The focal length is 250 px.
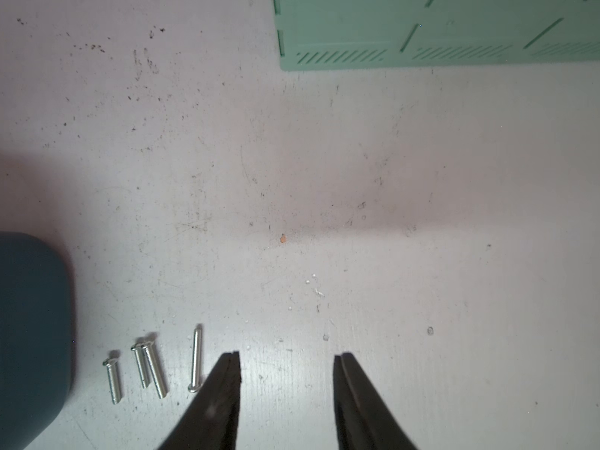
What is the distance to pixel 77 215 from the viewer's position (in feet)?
0.639

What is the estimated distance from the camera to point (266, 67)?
193mm

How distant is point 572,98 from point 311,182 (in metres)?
0.200

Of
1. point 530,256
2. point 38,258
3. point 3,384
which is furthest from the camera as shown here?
point 530,256

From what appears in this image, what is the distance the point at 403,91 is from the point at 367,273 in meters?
0.131

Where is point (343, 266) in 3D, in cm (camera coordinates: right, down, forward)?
(3.3, 3.0, 19.4)

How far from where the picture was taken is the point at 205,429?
61 mm

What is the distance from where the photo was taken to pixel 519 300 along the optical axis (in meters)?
0.194

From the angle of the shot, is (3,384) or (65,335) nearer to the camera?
(3,384)

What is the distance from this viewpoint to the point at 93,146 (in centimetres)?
19.4

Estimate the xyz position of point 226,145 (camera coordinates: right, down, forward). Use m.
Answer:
(-0.058, -0.058, 0.194)

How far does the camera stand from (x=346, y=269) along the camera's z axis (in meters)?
0.194

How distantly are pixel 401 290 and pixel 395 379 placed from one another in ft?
0.208

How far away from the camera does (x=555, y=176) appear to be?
0.633 ft

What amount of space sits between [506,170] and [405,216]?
81 millimetres

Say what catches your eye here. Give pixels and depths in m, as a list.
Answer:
- mint green file organizer [470, 39]: 0.163 m

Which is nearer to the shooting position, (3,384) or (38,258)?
(3,384)

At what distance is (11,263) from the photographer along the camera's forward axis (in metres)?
0.152
